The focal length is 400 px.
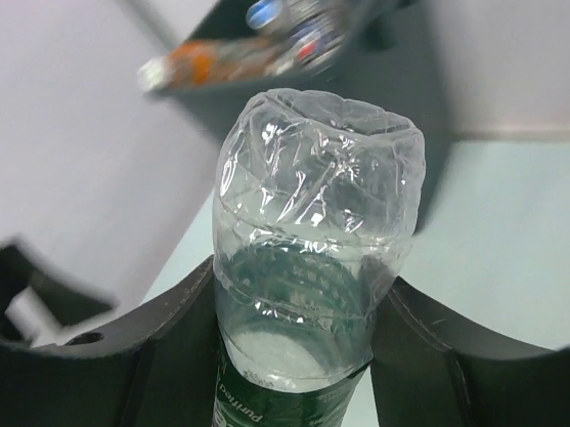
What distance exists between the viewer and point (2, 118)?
0.681 m

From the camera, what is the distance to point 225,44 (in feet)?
1.735

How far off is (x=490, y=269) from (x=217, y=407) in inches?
19.29

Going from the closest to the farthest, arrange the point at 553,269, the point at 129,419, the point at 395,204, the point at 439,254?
the point at 129,419 → the point at 395,204 → the point at 553,269 → the point at 439,254

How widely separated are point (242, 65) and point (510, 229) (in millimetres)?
417

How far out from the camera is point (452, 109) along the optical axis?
621 millimetres

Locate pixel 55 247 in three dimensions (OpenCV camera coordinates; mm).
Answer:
(-434, 64, 766)

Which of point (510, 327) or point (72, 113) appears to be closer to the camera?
point (510, 327)

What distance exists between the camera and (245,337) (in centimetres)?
10.5

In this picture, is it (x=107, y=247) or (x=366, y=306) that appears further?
(x=107, y=247)

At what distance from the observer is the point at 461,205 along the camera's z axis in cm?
58.9

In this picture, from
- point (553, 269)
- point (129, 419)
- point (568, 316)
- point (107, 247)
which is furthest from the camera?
point (107, 247)

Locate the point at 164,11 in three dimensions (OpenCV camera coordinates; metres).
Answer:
(-0.242, -0.405, 0.808)

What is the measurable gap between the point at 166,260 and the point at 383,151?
2.949 ft

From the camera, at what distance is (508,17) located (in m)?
0.489

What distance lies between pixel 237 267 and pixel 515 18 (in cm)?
54.9

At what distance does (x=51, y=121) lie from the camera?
733 millimetres

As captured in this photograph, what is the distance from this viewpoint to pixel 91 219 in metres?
0.807

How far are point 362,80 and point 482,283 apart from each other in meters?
0.305

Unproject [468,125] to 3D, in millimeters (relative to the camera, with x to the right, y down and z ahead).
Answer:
(305, -146, 653)

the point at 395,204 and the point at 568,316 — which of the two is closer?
the point at 395,204

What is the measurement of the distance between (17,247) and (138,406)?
40.4 centimetres

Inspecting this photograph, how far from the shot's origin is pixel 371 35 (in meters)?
0.386
